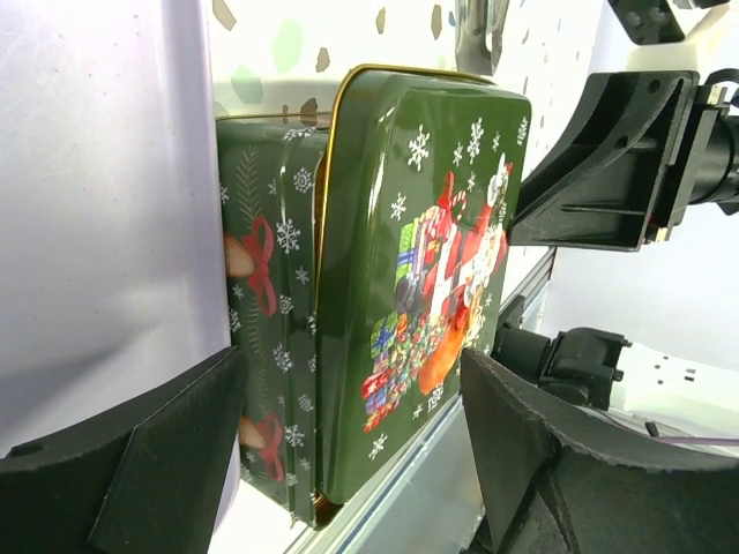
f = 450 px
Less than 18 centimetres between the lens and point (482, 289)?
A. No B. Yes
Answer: A
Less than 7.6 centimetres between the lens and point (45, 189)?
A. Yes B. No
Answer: B
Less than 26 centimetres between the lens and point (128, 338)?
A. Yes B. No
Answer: A
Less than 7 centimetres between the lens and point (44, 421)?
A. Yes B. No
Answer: B
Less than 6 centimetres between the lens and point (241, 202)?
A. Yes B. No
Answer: B
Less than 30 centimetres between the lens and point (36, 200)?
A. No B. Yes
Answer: B
